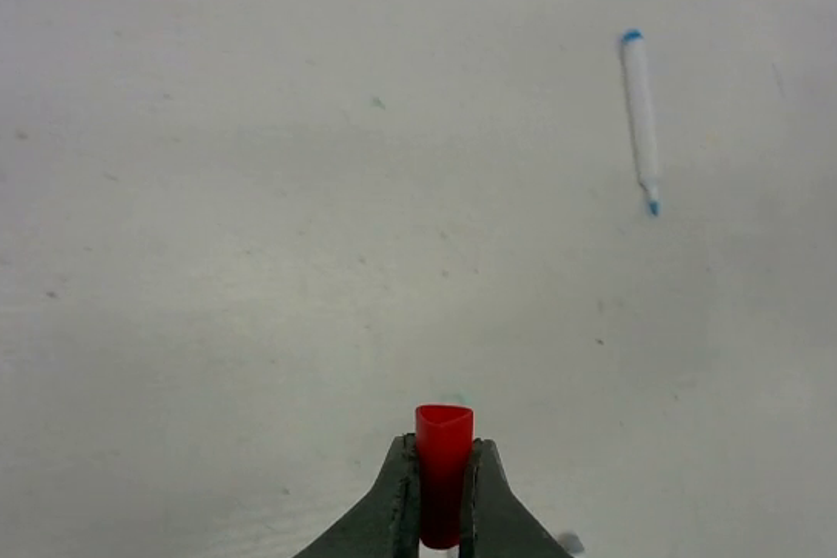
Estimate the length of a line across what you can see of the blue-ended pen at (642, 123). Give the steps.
Real size ≈ 11.2 cm
Edge pixels: (631, 31), (653, 215)
Size in pixels = √((653 − 631)² + (215 − 31)²) = 185 px
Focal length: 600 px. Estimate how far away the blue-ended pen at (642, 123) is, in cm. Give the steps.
Distance from the camera = focal length × real size / size in pixels = 600 × 11.2 / 185 = 36.3 cm
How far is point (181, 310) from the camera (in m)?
0.237
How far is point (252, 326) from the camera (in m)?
0.249
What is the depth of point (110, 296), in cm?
22.5
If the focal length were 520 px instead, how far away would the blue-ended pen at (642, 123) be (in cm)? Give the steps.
Distance from the camera = focal length × real size / size in pixels = 520 × 11.2 / 185 = 31.5 cm
